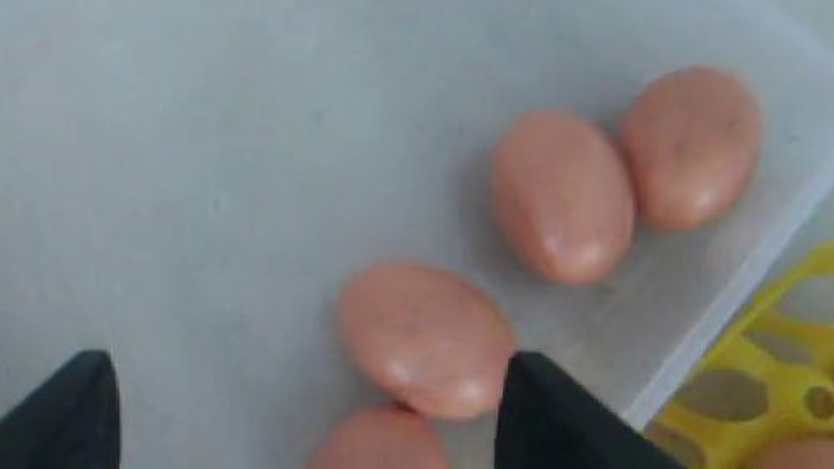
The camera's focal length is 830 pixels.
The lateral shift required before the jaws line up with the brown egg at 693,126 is 11.4 cm right.
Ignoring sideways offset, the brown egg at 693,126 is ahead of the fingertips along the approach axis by 13.8 cm.
